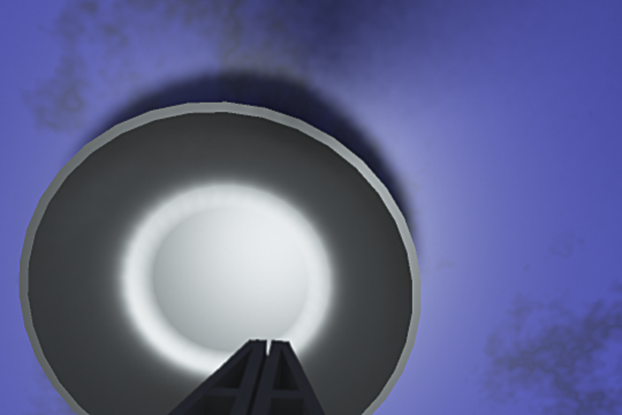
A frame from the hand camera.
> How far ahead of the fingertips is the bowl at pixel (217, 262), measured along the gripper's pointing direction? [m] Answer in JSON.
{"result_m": 0.110}
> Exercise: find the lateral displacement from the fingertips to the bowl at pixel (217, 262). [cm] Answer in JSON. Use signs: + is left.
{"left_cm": 3.2}
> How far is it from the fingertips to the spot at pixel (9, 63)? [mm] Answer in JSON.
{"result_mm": 159}
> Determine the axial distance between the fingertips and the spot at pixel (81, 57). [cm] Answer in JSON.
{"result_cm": 11.1}
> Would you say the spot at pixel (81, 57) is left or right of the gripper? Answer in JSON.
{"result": "left"}
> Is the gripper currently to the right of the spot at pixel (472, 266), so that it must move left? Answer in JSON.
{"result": false}
